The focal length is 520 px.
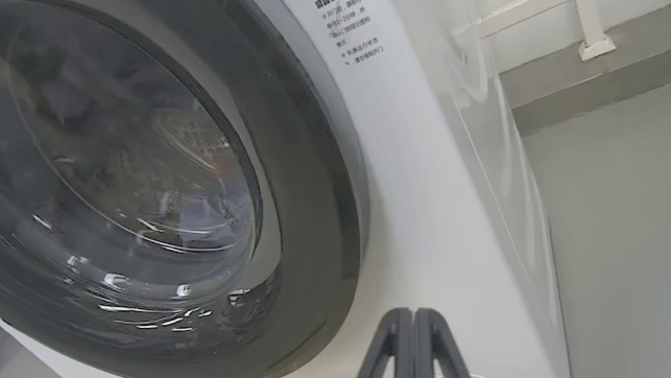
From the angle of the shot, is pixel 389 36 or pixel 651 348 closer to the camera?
pixel 389 36

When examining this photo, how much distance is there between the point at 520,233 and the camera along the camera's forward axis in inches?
19.13

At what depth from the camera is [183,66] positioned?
35.1cm

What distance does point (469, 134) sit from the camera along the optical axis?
1.324 feet

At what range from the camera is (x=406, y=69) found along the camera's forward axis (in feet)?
1.113

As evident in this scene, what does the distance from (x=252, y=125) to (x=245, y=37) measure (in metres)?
0.061

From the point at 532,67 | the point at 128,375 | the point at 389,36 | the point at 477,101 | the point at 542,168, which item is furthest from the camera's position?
the point at 532,67

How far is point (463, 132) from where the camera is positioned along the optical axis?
38.6 cm

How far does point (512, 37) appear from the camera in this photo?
105.6 centimetres

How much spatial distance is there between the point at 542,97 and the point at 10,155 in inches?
34.58

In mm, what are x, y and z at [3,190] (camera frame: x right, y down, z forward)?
(-310, 3, 513)

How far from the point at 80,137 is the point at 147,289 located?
15.8cm

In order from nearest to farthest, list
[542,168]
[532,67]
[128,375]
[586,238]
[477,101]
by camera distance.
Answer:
[477,101], [128,375], [586,238], [542,168], [532,67]

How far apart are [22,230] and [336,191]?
35.4cm

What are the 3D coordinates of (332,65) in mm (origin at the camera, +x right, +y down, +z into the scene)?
(-1, -81, 350)

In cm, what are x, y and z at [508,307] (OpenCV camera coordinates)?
(14.9, 10.2, 42.2)

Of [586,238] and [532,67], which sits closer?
[586,238]

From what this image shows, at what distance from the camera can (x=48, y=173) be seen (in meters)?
0.536

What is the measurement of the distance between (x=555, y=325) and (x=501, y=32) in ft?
2.380

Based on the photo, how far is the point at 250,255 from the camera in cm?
44.8

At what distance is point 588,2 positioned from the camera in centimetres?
96.1

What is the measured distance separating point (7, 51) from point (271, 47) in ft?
0.827

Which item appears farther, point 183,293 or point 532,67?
point 532,67
